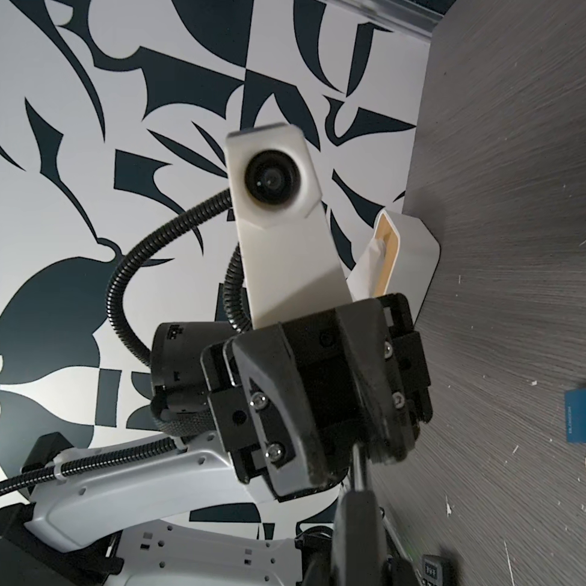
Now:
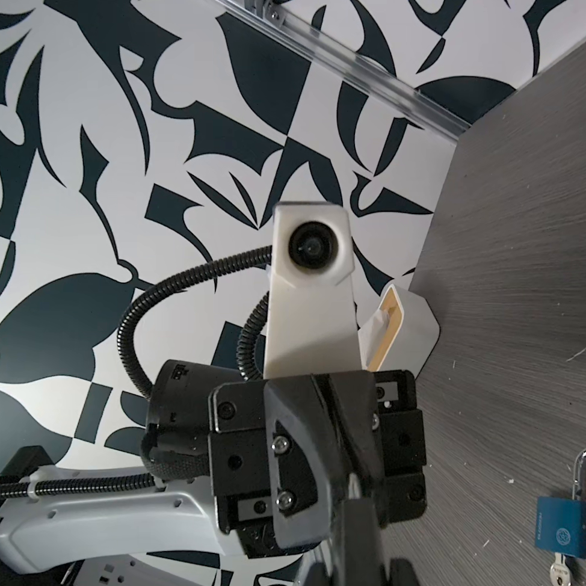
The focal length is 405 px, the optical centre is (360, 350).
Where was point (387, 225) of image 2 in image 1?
[369, 150]
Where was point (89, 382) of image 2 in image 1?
[97, 368]
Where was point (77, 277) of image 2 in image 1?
[61, 264]
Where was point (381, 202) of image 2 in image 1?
[359, 124]
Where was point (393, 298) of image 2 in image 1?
[387, 224]
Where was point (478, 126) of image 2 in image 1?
[451, 13]
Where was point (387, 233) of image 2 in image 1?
[371, 159]
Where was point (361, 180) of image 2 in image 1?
[334, 103]
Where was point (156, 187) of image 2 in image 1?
[118, 153]
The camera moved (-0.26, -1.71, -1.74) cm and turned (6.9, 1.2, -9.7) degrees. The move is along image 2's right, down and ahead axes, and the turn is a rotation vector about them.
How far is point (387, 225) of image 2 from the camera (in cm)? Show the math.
In image 1: (369, 150)
Lens distortion: small, but non-square pixels can throw off triangulation
Estimated depth ≈ 79.1 cm
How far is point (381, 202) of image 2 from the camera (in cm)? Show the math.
In image 1: (359, 124)
Lens distortion: small, but non-square pixels can throw off triangulation
Estimated depth ≈ 78.3 cm
